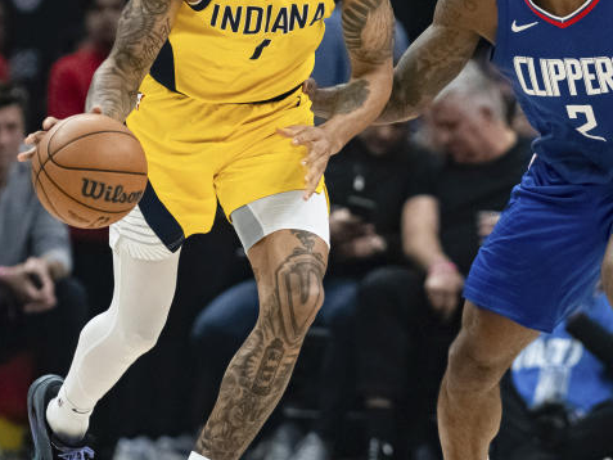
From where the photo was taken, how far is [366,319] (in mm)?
17583

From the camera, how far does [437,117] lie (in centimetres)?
1769

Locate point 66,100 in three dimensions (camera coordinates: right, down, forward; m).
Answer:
(-1.16, -0.62, 19.24)

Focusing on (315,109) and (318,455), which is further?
(318,455)

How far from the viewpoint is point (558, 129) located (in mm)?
10974

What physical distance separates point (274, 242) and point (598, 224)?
0.93 metres

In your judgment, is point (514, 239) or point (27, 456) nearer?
point (514, 239)

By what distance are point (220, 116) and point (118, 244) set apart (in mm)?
453

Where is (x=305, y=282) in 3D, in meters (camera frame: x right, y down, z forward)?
(0.00, 0.14, 10.44)

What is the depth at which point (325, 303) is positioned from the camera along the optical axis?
59.1ft

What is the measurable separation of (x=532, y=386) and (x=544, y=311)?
240 inches

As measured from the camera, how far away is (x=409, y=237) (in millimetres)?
17714

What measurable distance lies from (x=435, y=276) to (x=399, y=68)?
6.08 m

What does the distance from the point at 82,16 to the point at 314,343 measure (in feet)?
11.7

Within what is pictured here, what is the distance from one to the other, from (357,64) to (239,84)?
1.15ft

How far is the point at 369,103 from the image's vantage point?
10.8 m

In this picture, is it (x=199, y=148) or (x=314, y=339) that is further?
(x=314, y=339)

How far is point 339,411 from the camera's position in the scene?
58.7 feet

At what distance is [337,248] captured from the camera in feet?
59.3

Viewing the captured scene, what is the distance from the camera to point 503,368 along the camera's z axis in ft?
36.2

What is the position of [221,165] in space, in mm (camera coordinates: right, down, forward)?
(-234, -179, 10964)
